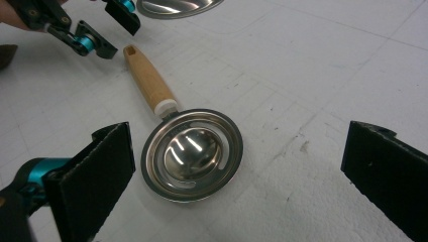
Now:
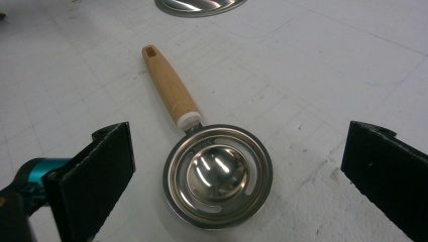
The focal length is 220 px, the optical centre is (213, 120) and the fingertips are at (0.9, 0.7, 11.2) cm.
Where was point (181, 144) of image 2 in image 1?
[158, 130]
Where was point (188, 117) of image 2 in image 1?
[164, 104]
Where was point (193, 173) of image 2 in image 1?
[168, 155]
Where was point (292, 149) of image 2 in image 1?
[264, 128]
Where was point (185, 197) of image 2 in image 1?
[162, 176]
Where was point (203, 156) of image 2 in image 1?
[177, 139]
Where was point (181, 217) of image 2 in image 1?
[158, 194]
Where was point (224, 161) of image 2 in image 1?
[198, 141]
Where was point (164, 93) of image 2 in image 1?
[142, 85]
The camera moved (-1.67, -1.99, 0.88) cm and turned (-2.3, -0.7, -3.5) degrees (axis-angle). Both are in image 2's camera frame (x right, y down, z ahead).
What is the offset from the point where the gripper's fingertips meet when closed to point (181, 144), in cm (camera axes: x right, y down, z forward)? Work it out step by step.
Same point in image 1: (158, 130)
Lens distortion: small
Without the rotation = (158, 130) rotated by (2.3, 0.7, 3.5) degrees = (161, 118)
Parallax in y = 118 − 144 = -26 px
Pixels from centre = 118 − 120 = -2 px
Depth = (focal length × move down − pixels from centre × move ahead) / parallax = (220 × (-1.99) − (-2) × 0.88) / (-26) = (-437.8 − (-1.76)) / (-26) = -436.04 / (-26) = 16.8 cm
Right of the camera = (x − centre x) × depth / focal length = (181 − 213) × 16.8 / 220 = -2.4 cm
Down from the camera = (y − centre y) × depth / focal length = (144 − 120) × 16.8 / 220 = 1.8 cm
From the fingertips = (right, down, depth) − fingertips = (-2.4, 1.8, 16.8) − (0.9, 0.7, 11.2) = (-3.3, 1.1, 5.6) cm
Between the fingers? no
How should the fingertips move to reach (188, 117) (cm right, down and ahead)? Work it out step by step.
Same point in image 1: (164, 104)
Lens distortion: small
Without the rotation = (164, 104) rotated by (2.3, 0.7, 3.5) degrees = (168, 92)
Parallax in y = 92 − 117 = -25 px
Pixels from centre = 92 − 120 = -28 px
Depth = (focal length × move down − pixels from centre × move ahead) / parallax = (220 × (-1.99) − (-28) × 0.88) / (-25) = (-437.8 − (-24.64)) / (-25) = -413.16 / (-25) = 16.5 cm
Right of the camera = (x − centre x) × depth / focal length = (188 − 213) × 16.5 / 220 = -1.9 cm
Down from the camera = (y − centre y) × depth / focal length = (117 − 120) × 16.5 / 220 = -0.2 cm
From the fingertips = (right, down, depth) − fingertips = (-1.9, -0.2, 16.5) − (0.9, 0.7, 11.2) = (-2.8, -0.9, 5.3) cm
Between the fingers? no
